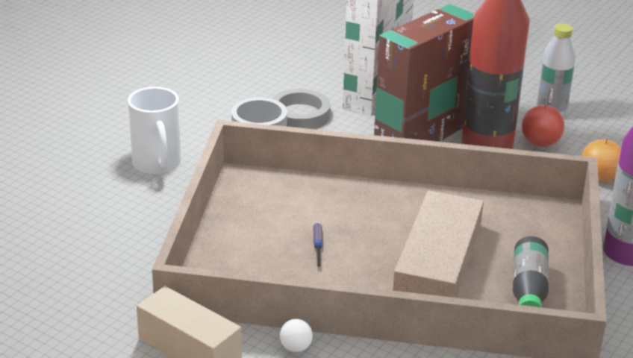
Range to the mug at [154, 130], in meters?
1.99
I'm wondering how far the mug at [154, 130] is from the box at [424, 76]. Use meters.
0.43
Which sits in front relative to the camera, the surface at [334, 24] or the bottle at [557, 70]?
bottle at [557, 70]
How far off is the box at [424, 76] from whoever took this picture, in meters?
2.03
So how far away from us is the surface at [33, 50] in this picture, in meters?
2.38
